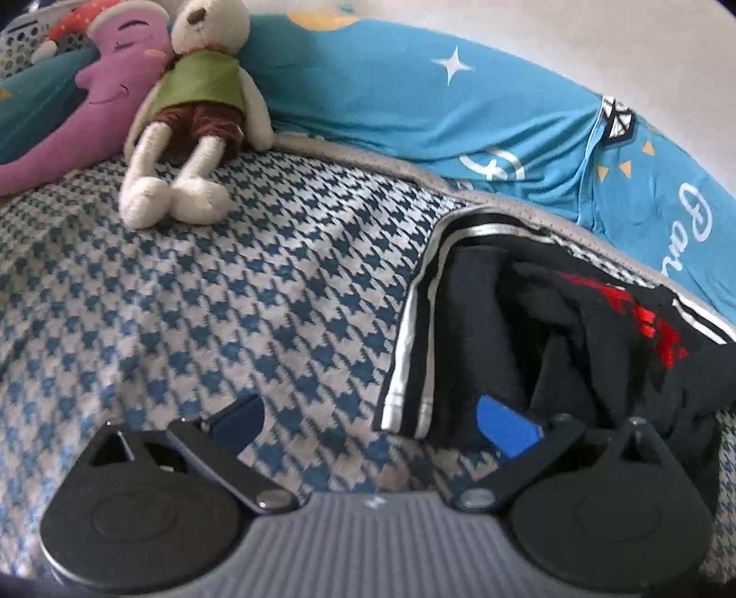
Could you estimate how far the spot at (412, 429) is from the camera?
153 mm
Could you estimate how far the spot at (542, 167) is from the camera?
321 mm
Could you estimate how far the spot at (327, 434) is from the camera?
162 mm
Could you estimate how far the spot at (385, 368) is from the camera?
193 mm
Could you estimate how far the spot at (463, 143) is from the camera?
332 mm
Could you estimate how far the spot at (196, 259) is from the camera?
219 mm
